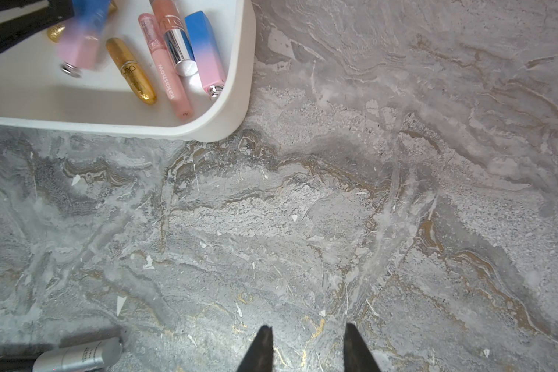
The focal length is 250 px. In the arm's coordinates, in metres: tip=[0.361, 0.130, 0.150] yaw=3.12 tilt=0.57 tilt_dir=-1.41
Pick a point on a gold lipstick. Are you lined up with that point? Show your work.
Gold lipstick: pixel (124, 59)
Spot straight below the gripper: (328, 271)
Offset right in the picture: about -0.199 m
Offset up in the picture: about 0.190 m
Picture right, in the arm's axes = (cos(yaw), sin(yaw)) = (cos(3.12), sin(3.12)) = (-1.000, 0.022)
Picture up, in the arm's axes = (-sin(yaw), cos(yaw)) = (-0.022, -1.000)
Move = offset right * picture right + offset up * picture up = -0.199 * (-1.000, 0.022) + 0.190 * (-0.022, -1.000) = (0.195, -0.194) m
Target = tip + move = (0.361, 0.130) + (0.195, -0.194) = (0.556, -0.064) m
Distance to move = sqrt(0.195^2 + (-0.194)^2) = 0.275 m
Lined up (within 0.02 m)? 0.275 >= 0.02, so no
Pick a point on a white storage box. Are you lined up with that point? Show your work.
White storage box: pixel (55, 99)
Spot straight below the gripper: (328, 271)
Offset right in the picture: about -0.301 m
Offset up in the picture: about 0.167 m
Picture right, in the arm's axes = (cos(yaw), sin(yaw)) = (cos(3.12), sin(3.12)) = (-1.000, 0.022)
Picture up, in the arm's axes = (-sin(yaw), cos(yaw)) = (-0.022, -1.000)
Move = offset right * picture right + offset up * picture up = -0.301 * (-1.000, 0.022) + 0.167 * (-0.022, -1.000) = (0.297, -0.174) m
Target = tip + move = (0.361, 0.130) + (0.297, -0.174) = (0.658, -0.044) m
Distance to move = sqrt(0.297^2 + (-0.174)^2) = 0.344 m
Lined up (within 0.02 m)? 0.344 >= 0.02, so no
